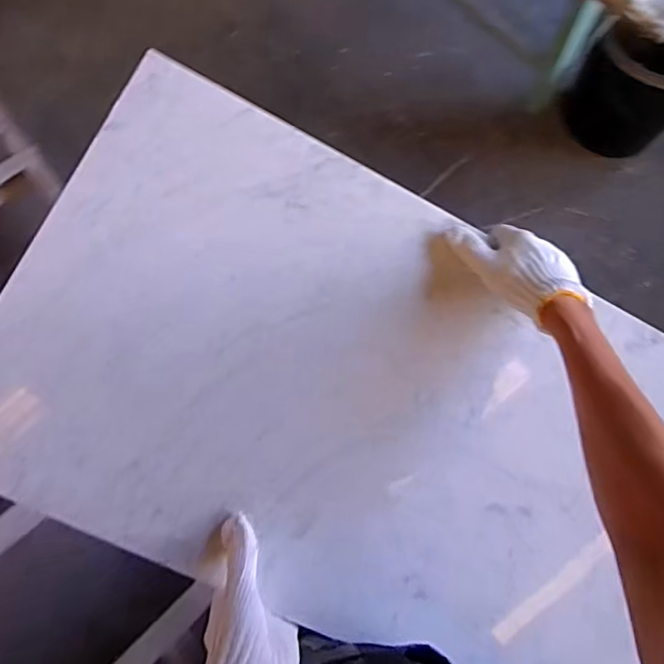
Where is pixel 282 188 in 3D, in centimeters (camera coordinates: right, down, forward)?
(-4.7, -13.9, 51.8)

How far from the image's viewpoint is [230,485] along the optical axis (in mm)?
534

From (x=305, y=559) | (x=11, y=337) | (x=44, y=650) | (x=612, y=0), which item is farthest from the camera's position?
(x=44, y=650)

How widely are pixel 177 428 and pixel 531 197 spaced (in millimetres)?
1281

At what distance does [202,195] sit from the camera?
0.506 metres

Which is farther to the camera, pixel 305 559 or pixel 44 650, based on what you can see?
pixel 44 650

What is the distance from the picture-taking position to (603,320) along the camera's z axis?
1.876ft

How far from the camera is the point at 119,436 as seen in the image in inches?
20.49

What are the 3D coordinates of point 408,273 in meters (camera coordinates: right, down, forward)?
(0.076, -0.060, 0.543)

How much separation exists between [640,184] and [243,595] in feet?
4.790

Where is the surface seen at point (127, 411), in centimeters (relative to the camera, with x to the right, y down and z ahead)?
(-18.1, 6.5, 51.9)

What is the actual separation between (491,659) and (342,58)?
1.555 metres

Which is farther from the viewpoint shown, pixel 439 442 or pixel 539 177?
pixel 539 177

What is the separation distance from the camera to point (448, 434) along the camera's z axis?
0.561 meters

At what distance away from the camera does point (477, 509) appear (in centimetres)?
57.0

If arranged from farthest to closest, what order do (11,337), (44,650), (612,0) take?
(44,650)
(612,0)
(11,337)

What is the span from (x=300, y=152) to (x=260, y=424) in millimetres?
259

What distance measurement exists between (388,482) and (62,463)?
0.959 feet

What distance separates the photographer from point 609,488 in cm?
39.3

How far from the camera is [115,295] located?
50.8 cm

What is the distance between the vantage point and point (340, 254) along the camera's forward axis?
0.534 meters

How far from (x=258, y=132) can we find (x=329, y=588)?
43.0cm

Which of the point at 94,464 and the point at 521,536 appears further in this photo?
the point at 521,536
